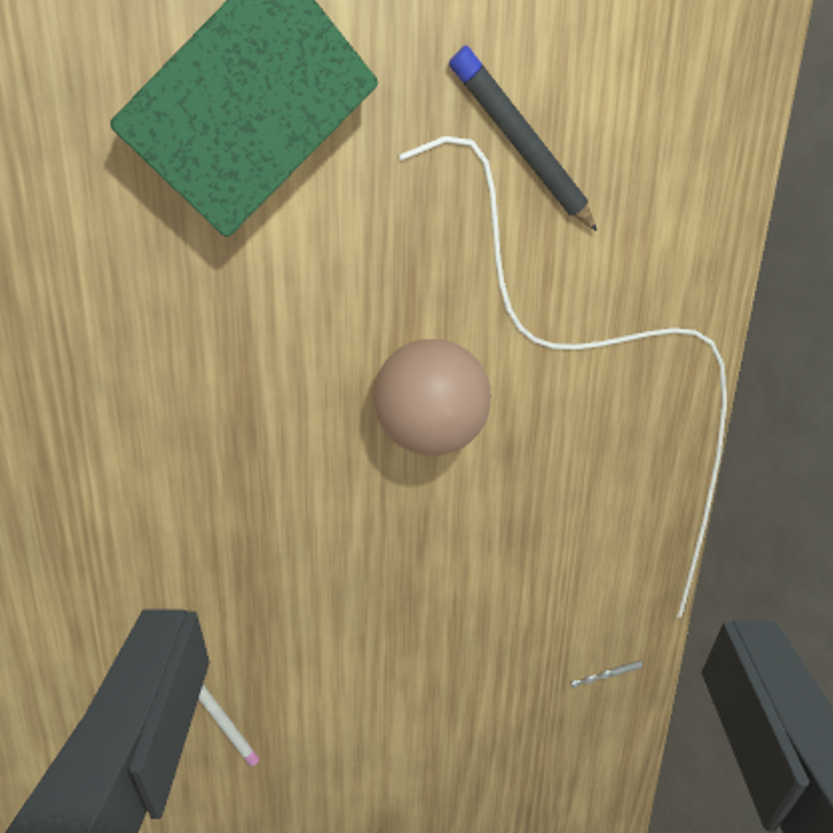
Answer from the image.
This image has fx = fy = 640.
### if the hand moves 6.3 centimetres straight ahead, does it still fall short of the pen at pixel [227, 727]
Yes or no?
Yes

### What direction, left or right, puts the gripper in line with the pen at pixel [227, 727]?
Pretty sure it's left.

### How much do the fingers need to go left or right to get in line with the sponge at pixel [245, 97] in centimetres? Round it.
Close to 9 centimetres to the left.

